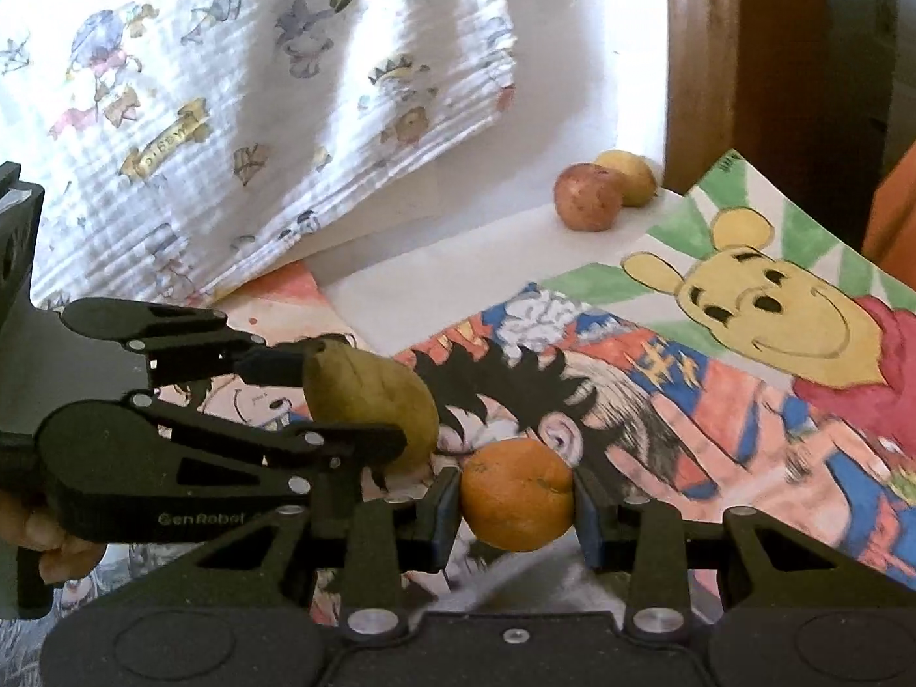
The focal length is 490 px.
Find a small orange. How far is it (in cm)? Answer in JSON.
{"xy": [516, 486], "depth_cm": 13.2}
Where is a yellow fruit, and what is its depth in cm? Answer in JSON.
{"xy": [349, 386], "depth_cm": 19.2}
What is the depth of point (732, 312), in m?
0.324
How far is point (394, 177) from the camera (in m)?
0.353
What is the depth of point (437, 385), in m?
0.283
